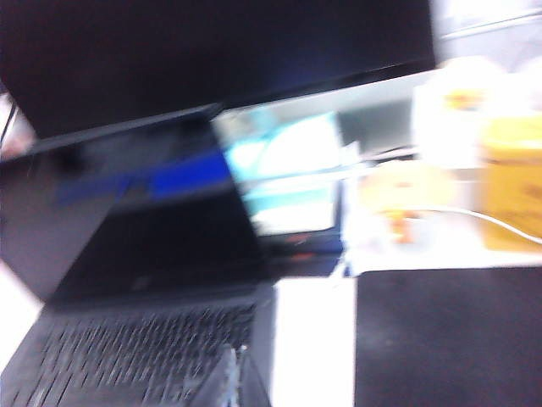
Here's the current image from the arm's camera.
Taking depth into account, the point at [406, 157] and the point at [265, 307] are 33.2 cm apart.
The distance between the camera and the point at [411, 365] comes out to 34.1 cm.
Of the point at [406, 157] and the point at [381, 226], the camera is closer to the point at [381, 226].
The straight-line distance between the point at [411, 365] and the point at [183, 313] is 24.5 cm.
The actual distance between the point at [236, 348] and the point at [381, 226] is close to 19.3 cm.
